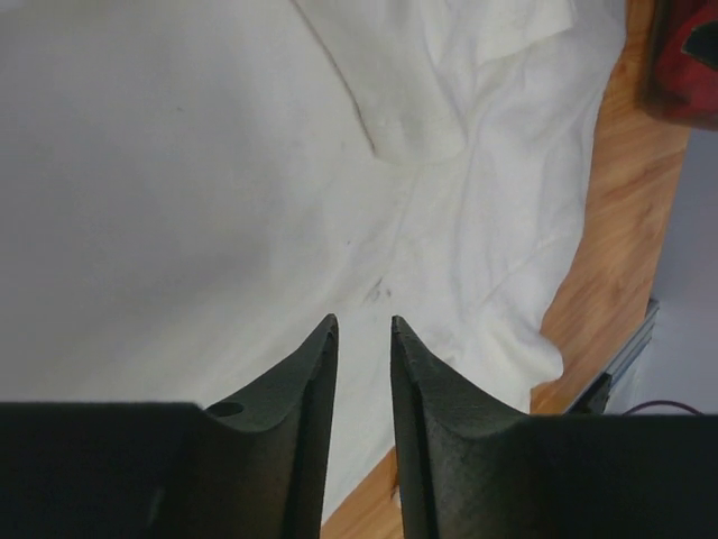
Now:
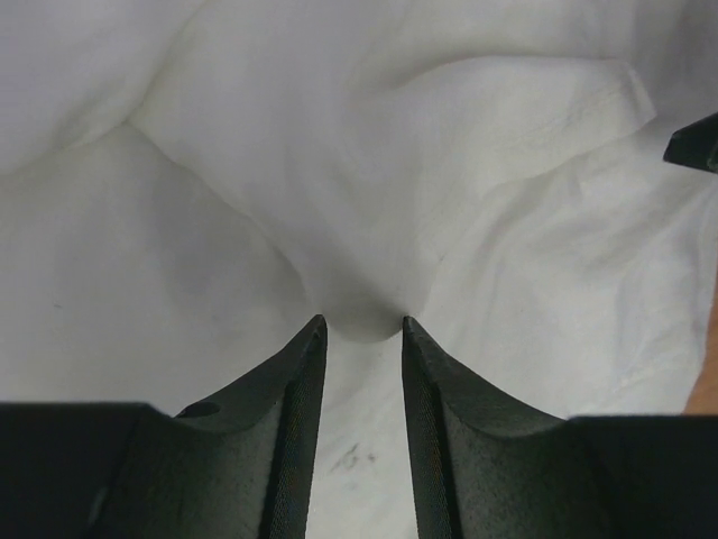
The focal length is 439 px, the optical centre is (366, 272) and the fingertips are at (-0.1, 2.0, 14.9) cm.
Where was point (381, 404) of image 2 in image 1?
[400, 244]
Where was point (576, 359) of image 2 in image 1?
[514, 221]
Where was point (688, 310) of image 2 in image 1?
[576, 188]
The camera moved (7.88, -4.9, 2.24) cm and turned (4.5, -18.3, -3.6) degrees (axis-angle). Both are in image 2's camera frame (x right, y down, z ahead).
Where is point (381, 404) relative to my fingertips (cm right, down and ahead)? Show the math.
Match in image 1: (400, 244)
Lens distortion: small
Corrected for the turn = (400, 244) rotated by (-4.5, 18.3, 3.6) degrees = (550, 285)
Parallax in x = 550 − 381 = 169 px
Pixels from centre = 550 − 366 = 184 px
Depth = (focal length × move right − pixels from centre × move ahead) ÷ parallax = (439 × 7.88 − 184 × 2.24) ÷ 169 = (3459.32 − 412.16) ÷ 169 = 3047.16 ÷ 169 = 18.0 cm
Right of the camera = (x − centre x) × depth ÷ focal length = (381 − 366) × 18.0 ÷ 439 = 0.6 cm
Down from the camera = (y − centre y) × depth ÷ focal length = (404 − 272) × 18.0 ÷ 439 = 5.4 cm
From the fingertips = (right, down, depth) − fingertips = (0.6, 5.4, 18.0) − (-0.1, 2.0, 14.9) = (0.7, 3.4, 3.1) cm
Between the fingers? no
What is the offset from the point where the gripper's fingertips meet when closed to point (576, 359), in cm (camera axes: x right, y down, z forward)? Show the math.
Match in image 1: (514, 221)
Lens distortion: small
Corrected for the turn = (514, 221) rotated by (-4.5, 18.3, 3.6) degrees = (697, 266)
Parallax in x = 697 − 576 = 121 px
Pixels from centre = 697 − 366 = 331 px
Depth = (focal length × move right − pixels from centre × move ahead) ÷ parallax = (439 × 7.88 − 331 × 2.24) ÷ 121 = (3459.32 − 741.44) ÷ 121 = 2717.88 ÷ 121 = 22.5 cm
Right of the camera = (x − centre x) × depth ÷ focal length = (576 − 366) × 22.5 ÷ 439 = 10.8 cm
Down from the camera = (y − centre y) × depth ÷ focal length = (359 − 272) × 22.5 ÷ 439 = 4.5 cm
From the fingertips = (right, down, depth) − fingertips = (10.8, 4.5, 22.5) − (-0.1, 2.0, 14.9) = (10.9, 2.5, 7.6) cm
Between the fingers? no
